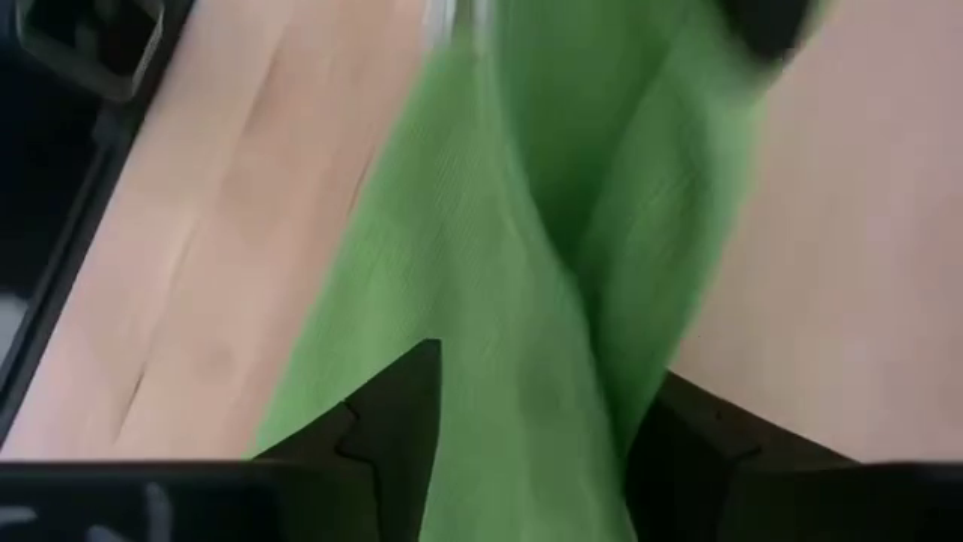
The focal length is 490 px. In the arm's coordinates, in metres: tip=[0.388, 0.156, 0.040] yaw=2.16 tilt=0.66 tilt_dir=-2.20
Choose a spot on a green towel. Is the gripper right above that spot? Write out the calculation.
Green towel: at (546, 210)
Going straight down, the gripper lands at: (552, 367)
Error right in the image: about 0.000 m
Error up in the image: about 0.049 m
Image right, in the arm's axes = (cos(yaw), sin(yaw)) = (cos(2.16), sin(2.16)) = (-0.556, 0.831)
Image up, in the arm's axes = (-sin(yaw), cos(yaw)) = (-0.831, -0.556)
Move = error right * image right + error up * image up = 0.000 * (-0.556, 0.831) + 0.049 * (-0.831, -0.556) = (-0.041, -0.027) m
Goal = tip + move = (0.388, 0.156) + (-0.041, -0.027) = (0.347, 0.129) m
Distance to move = sqrt((-0.041)^2 + (-0.027)^2) = 0.049 m
Lined up (within 0.02 m)? 0.049 >= 0.02, so no
